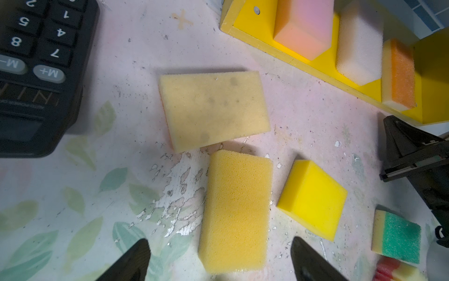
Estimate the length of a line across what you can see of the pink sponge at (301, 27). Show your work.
Real span: about 7.5 cm
Endpoints: (274, 26), (332, 30)
Span in the image = sqrt((332 - 274)^2 + (30 - 26)^2) = 58 px
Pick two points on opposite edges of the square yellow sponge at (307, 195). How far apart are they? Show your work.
Real span: about 9.1 cm
Endpoints: (284, 186), (342, 209)
Span in the image = sqrt((342 - 284)^2 + (209 - 186)^2) = 62 px
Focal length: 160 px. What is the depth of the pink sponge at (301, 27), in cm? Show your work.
Depth = focal length * real span / span in the image = 160 * 7.5 / 58 = 20.7 cm
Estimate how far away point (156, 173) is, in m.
0.16
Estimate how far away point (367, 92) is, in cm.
28.3
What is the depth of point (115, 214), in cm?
14.7
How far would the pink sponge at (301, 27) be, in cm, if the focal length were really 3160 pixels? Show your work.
Depth = focal length * real span / span in the image = 3160 * 7.5 / 58 = 408.6 cm
